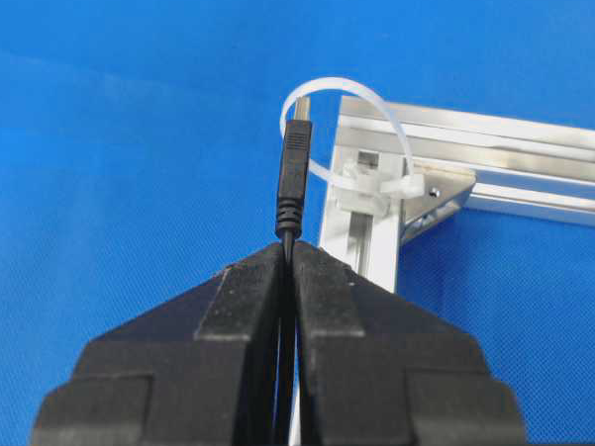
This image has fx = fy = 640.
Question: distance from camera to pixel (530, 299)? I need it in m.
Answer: 0.245

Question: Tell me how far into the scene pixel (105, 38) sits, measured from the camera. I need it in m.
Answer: 0.310

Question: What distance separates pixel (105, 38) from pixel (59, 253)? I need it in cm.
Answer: 11.9

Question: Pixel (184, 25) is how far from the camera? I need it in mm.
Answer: 317

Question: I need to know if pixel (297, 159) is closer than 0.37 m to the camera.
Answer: Yes.

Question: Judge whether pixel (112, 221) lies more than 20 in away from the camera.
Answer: No.

